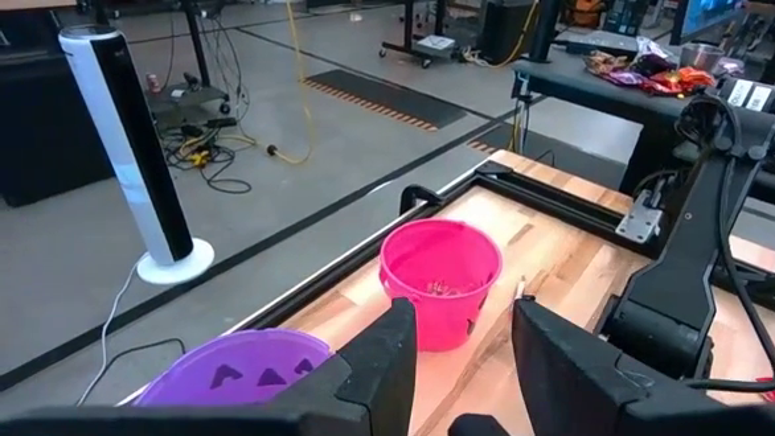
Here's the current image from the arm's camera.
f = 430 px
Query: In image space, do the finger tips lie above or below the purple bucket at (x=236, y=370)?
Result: above
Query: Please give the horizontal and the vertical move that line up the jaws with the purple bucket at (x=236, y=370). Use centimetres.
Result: left 18.8; down 19.2
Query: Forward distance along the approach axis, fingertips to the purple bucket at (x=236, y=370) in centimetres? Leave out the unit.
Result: 23.3
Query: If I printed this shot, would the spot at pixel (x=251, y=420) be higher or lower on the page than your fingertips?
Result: lower
